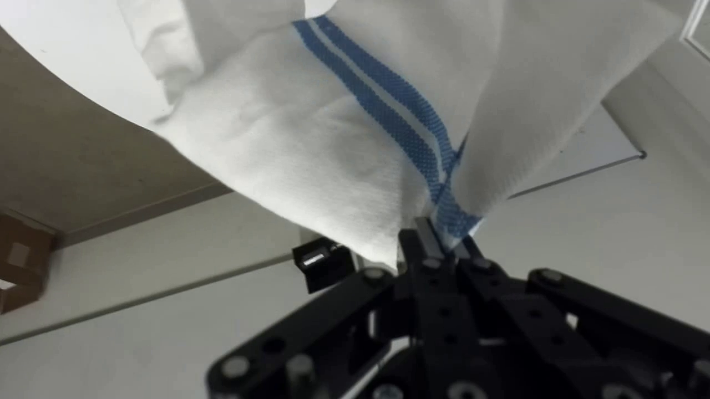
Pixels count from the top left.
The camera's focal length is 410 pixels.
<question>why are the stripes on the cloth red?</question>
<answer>they aren't red, the stripes on the cloth are blue.</answer>
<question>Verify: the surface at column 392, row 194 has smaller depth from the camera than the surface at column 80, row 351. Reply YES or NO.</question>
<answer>YES</answer>
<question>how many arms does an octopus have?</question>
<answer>an octopus has eight arms.</answer>
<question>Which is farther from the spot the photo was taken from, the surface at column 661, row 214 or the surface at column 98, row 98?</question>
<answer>surface at column 661, row 214</answer>
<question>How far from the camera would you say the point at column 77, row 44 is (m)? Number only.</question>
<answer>0.65</answer>
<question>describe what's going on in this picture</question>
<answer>a black gripper is pinching a white cloth with blue stripes, which spreads out across the upper part of the view. behind it are pale surfaces, a brownish area on the left and what looks like a cardboard box at the left edge.</answer>
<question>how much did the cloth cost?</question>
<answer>i can't tell what the cloth cost from a photo.</answer>
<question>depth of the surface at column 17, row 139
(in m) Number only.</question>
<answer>1.56</answer>
